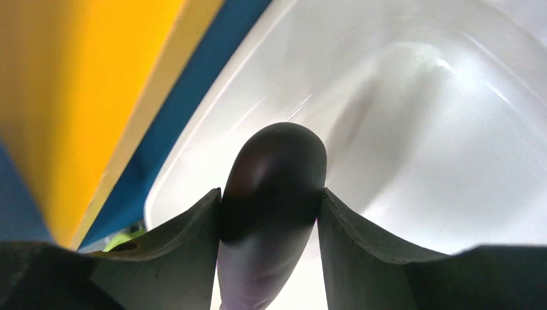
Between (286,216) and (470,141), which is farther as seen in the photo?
(470,141)

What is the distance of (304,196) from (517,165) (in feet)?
0.40

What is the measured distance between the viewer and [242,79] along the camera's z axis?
0.16 meters

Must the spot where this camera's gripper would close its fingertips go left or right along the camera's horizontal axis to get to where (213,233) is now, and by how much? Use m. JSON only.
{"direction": "left", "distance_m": 0.024}

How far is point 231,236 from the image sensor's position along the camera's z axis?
130mm

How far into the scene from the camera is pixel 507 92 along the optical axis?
0.14m

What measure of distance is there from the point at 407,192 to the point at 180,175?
0.607 feet

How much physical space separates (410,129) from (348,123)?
42mm

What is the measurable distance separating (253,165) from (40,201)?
329mm

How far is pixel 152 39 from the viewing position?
8.1 cm

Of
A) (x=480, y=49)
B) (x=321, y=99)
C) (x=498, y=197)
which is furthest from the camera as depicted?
(x=321, y=99)

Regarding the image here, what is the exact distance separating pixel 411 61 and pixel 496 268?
0.508ft

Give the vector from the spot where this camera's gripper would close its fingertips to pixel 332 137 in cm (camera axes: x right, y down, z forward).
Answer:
(4.6, -3.4, 6.4)

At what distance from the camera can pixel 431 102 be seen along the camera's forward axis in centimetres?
16.4

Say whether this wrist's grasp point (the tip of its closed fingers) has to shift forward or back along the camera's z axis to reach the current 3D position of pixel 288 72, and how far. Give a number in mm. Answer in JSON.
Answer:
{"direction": "forward", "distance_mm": 24}

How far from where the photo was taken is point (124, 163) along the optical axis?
14.4 centimetres

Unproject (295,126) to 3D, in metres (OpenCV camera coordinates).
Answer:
(0.010, -0.015, 0.130)

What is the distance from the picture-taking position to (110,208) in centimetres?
40.6

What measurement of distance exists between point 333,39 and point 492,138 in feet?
0.34

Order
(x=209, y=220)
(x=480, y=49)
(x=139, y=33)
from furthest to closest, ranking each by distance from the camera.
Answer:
(x=480, y=49) > (x=209, y=220) > (x=139, y=33)

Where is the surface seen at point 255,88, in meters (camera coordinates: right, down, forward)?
(-0.011, -0.044, 0.176)

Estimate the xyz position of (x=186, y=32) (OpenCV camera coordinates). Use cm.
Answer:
(-2.5, -3.5, 7.8)

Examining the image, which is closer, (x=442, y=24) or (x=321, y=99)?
(x=442, y=24)

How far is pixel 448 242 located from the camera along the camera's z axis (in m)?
0.18

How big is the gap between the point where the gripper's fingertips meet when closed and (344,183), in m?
0.09

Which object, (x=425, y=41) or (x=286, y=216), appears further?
(x=425, y=41)

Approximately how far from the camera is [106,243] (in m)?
0.39
